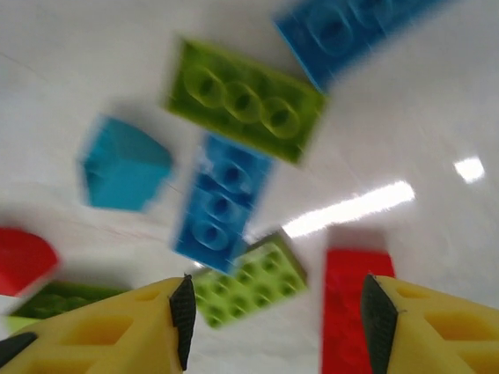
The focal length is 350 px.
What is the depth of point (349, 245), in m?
0.174
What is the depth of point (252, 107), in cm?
14.0
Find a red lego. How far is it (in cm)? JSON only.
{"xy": [24, 257], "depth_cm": 19.3}
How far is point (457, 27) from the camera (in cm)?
13.5
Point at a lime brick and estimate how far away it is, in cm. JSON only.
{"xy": [268, 110], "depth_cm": 13.8}
